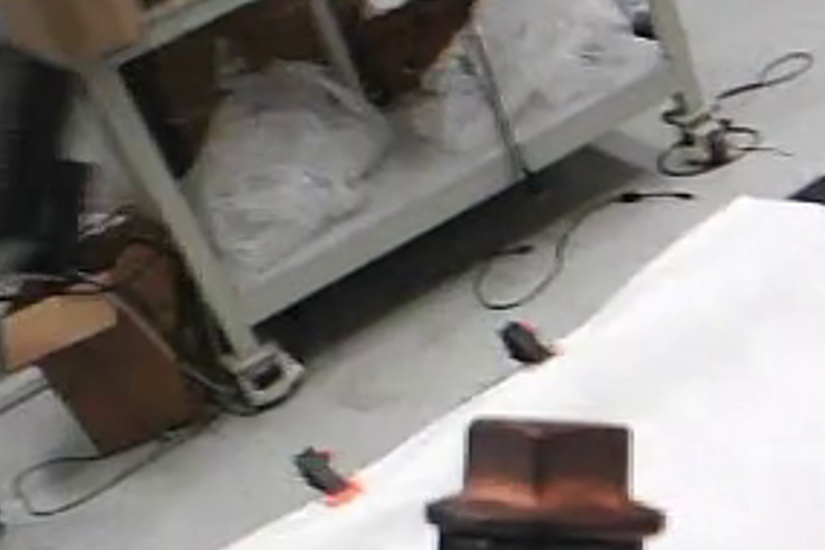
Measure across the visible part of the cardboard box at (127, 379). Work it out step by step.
Physical span ≈ 26.2 cm
Edge pixels: (78, 292), (159, 436)
Span in the image = sqrt((159 - 78)^2 + (436 - 292)^2) = 165 px
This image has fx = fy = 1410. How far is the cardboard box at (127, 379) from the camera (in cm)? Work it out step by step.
Distance = focal length * physical span / span in the image = 1410 * 26.2 / 165 = 223.9 cm
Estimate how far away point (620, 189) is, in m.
2.435
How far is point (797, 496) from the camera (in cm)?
56.8
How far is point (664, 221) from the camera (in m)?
2.285
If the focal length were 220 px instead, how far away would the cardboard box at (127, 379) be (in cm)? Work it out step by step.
Distance = focal length * physical span / span in the image = 220 * 26.2 / 165 = 34.9 cm
